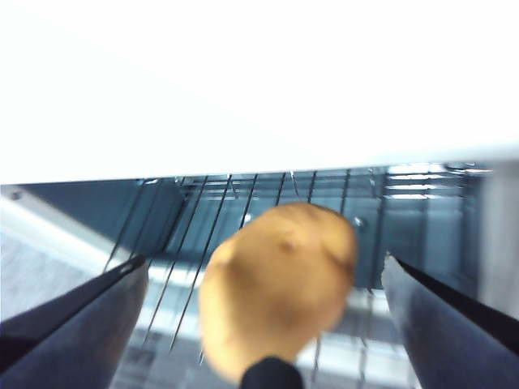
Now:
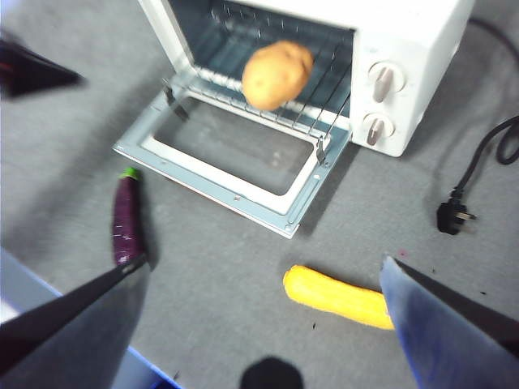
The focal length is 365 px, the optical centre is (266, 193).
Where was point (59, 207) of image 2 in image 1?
out of view
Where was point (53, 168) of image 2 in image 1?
out of view
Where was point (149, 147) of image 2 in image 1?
out of view
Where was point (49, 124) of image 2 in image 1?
out of view
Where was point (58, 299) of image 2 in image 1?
on the gripper
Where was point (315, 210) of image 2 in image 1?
out of view
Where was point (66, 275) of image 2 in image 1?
out of view
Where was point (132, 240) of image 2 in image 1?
out of view
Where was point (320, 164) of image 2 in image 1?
out of view
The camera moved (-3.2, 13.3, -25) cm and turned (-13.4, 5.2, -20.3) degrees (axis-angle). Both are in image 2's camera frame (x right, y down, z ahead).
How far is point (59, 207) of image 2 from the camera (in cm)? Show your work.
In image 1: out of view, so can't triangulate
Estimated depth ≈ 53.8 cm
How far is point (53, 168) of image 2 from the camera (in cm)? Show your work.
In image 1: out of view, so can't triangulate
Estimated depth ≈ 57.4 cm
